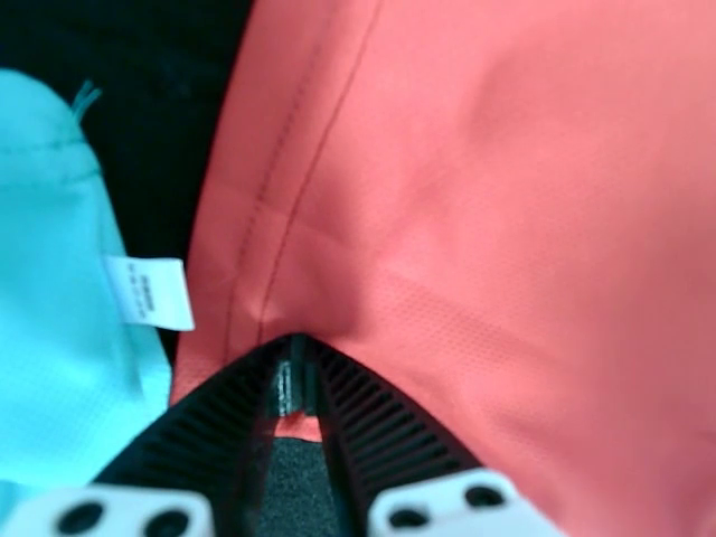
(1) Estimate how far from the lens the spot at pixel (482, 235) is. Measure in inches. Format: JSON
Solution: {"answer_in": 4.9}
(2) What's the camera depth reading for the red shirt at (470, 224) in inches? Format: JSON
Solution: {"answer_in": 4.9}
(3) Please tell me the depth of the spot at pixel (398, 440) as seen from the camera. Measure in inches. Format: JSON
Solution: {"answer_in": 3.5}
